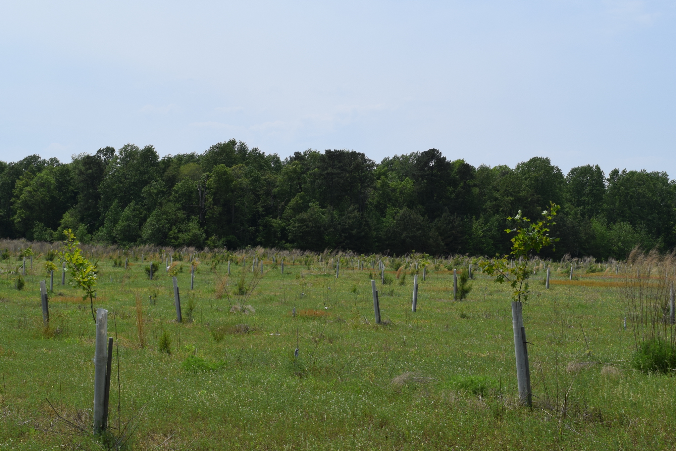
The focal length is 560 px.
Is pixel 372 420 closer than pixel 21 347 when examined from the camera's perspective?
Yes

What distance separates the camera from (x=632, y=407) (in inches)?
285

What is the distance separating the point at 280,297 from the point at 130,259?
92.2 feet

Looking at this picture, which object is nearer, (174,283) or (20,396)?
(20,396)

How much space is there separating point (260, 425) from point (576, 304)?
19340mm

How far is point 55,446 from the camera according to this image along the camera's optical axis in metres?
5.91

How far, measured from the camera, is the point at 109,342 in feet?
20.4

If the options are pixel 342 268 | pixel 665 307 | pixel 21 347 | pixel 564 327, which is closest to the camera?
pixel 665 307

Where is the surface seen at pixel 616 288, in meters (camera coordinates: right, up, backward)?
(15.39, -3.53, -30.71)

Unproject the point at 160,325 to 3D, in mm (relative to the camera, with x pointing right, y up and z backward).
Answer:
(-5041, -2869, -15650)

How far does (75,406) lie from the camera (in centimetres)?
740

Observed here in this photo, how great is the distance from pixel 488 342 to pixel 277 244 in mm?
63633

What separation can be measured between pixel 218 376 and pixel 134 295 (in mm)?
16369

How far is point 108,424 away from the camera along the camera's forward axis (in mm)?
6250

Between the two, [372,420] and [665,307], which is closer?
[372,420]

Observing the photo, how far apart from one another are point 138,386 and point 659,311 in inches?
379

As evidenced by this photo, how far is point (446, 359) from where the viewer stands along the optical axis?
11330 millimetres

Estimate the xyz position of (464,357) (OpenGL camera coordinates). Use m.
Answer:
(2.67, -2.79, -11.60)

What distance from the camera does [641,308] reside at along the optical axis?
11.1 m

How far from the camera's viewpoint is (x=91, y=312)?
18.5 metres

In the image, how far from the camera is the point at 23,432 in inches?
256

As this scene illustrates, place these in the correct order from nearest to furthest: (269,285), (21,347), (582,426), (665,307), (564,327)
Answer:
1. (582,426)
2. (665,307)
3. (21,347)
4. (564,327)
5. (269,285)

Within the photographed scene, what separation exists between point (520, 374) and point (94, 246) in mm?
51744
